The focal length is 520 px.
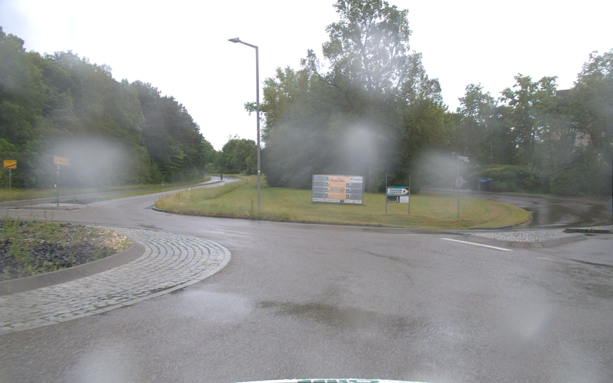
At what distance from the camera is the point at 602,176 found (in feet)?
170

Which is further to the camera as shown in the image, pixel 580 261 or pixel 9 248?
pixel 580 261

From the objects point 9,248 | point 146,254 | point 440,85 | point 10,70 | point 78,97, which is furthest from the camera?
point 78,97

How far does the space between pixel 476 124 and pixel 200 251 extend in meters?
69.3

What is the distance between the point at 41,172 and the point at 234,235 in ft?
135

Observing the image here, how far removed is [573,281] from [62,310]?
821 cm

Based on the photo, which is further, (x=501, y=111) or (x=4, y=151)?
(x=501, y=111)

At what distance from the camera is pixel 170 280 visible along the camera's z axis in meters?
8.33

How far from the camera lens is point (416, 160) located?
201 ft

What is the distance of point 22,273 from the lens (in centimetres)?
790

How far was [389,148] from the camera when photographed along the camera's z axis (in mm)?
61258

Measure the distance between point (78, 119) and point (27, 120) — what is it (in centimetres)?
1942

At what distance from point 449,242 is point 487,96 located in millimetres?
66086

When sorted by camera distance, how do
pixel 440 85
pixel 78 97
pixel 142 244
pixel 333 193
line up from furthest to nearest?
pixel 78 97
pixel 440 85
pixel 333 193
pixel 142 244

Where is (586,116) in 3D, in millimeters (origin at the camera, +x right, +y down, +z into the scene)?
(27700, -6953, 51927)

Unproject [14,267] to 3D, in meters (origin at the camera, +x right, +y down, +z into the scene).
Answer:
(-4.74, 1.20, 8.24)

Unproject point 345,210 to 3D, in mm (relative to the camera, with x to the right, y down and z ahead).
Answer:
(1947, 1190, 29156)

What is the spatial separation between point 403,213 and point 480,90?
54.8 m

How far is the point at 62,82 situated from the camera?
245 feet

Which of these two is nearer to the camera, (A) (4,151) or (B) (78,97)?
(A) (4,151)

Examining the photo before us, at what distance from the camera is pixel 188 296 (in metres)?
7.06

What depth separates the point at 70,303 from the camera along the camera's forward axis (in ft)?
21.6

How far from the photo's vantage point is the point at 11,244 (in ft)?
33.4
